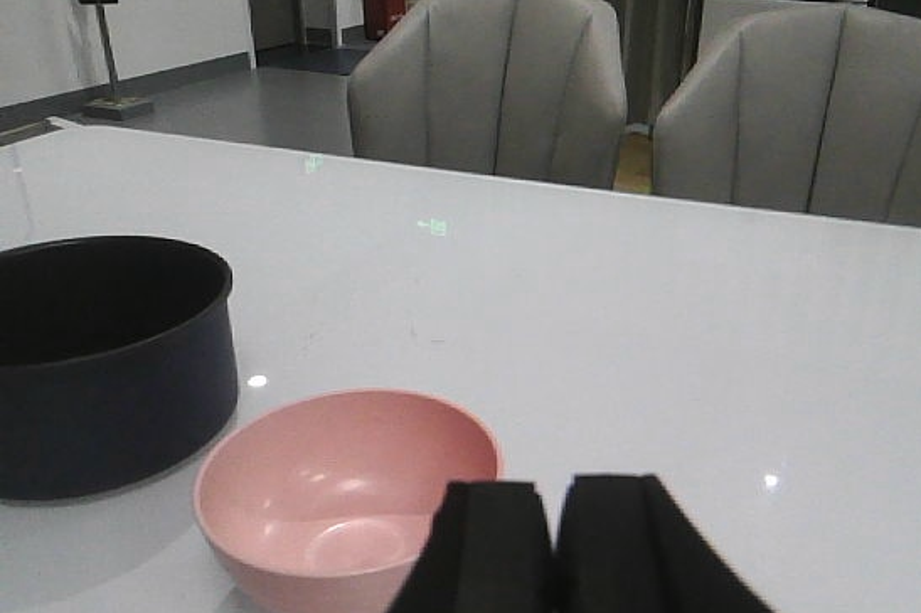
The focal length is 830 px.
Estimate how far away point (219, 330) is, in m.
0.459
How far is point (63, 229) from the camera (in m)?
0.776
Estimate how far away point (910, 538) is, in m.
0.431
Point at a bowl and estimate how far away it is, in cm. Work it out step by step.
Position in the image: (320, 497)
Edges: (246, 592), (415, 392)
Apparent span = √((415 - 246)² + (592 - 392)²) = 262 px
Physical span ≈ 12.9 cm
Distance = focal length · physical span / apparent span = 830 · 12.9 / 262 = 40.9 cm
